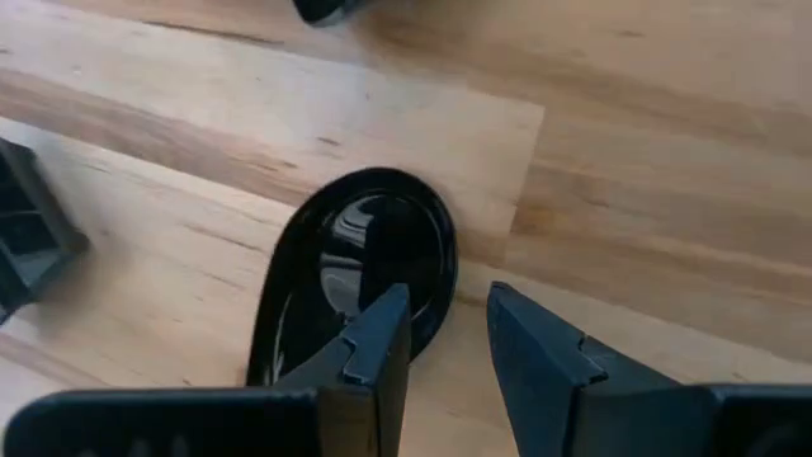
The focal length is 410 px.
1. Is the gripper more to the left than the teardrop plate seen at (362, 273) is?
nope
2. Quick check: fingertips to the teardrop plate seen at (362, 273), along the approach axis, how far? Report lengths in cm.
1.2 cm ahead.
